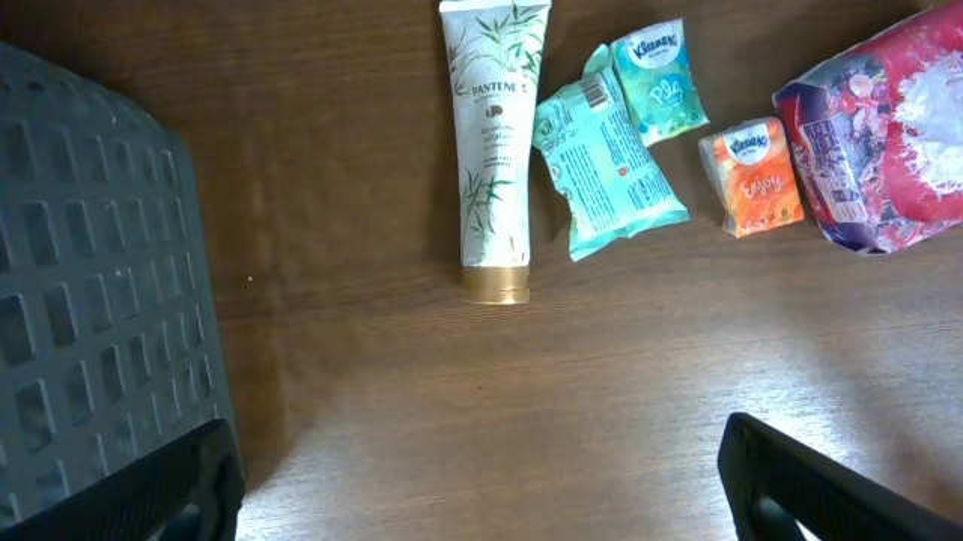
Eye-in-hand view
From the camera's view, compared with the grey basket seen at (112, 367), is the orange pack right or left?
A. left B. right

B

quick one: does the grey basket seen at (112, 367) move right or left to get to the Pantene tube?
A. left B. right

B

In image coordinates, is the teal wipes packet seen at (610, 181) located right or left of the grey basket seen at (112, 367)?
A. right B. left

A

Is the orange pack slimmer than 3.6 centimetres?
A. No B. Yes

A

